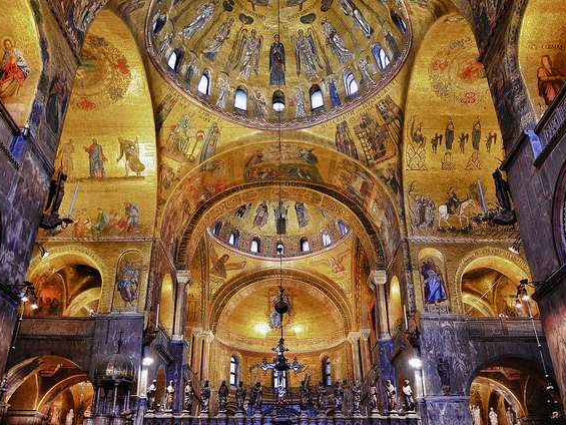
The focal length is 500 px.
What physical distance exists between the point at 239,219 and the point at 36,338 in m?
14.7

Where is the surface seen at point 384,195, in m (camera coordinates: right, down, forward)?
(3.95, -0.65, 19.64)

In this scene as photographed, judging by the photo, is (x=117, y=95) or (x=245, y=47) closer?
(x=117, y=95)

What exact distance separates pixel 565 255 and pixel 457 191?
433 inches

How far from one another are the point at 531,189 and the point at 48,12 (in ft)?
32.0

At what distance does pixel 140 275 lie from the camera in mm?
17731

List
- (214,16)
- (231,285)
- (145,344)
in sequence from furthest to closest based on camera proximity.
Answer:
(231,285) > (214,16) > (145,344)

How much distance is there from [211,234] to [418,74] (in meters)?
15.1

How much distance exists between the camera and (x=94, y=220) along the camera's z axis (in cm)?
1844

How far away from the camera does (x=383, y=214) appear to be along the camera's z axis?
20.2 m

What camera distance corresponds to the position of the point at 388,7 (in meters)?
17.4

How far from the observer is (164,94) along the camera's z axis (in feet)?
58.5

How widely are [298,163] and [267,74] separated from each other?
3.92 m

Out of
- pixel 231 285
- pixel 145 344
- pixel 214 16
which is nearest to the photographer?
pixel 145 344

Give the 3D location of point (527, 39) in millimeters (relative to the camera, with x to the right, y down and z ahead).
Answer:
(4702, -3325, 9697)

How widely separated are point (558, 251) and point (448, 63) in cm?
966

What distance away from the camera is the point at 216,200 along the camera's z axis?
71.9ft

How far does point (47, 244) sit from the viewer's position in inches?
715

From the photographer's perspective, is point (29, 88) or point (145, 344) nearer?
point (29, 88)

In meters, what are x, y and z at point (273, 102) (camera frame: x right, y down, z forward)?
(-0.37, -4.52, 20.69)

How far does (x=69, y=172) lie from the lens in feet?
59.9

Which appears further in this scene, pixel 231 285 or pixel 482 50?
pixel 231 285

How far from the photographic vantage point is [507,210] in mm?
10079
